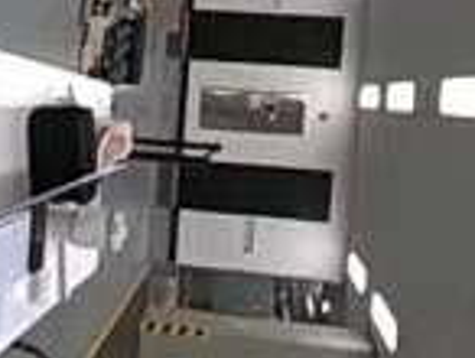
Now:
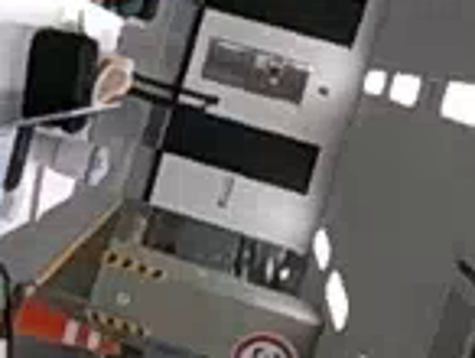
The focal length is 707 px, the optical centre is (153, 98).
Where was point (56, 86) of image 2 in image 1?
[60, 160]
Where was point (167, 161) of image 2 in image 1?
[184, 217]
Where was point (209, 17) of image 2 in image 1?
[195, 68]
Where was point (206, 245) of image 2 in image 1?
[242, 295]
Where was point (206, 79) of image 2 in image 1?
[205, 129]
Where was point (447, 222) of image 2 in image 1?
[473, 218]
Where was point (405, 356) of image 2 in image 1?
out of view
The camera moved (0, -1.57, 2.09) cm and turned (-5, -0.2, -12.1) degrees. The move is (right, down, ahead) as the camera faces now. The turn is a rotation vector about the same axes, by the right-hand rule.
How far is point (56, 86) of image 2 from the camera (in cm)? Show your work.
Same point in image 1: (60, 160)
Lens distortion: small
Corrected for the turn = (60, 160) rotated by (5, 0.2, 12.1) degrees = (58, 78)
Parallax in y = 78 - 86 = -8 px, too small to triangulate
Depth ~ 148.5 cm
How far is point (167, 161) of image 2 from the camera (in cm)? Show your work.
Same point in image 1: (184, 217)
Lens distortion: small
Corrected for the turn = (184, 217) rotated by (5, 0.2, 12.1) degrees = (167, 159)
Parallax in y = 159 - 161 = -2 px, too small to triangulate
Depth ~ 1006.0 cm
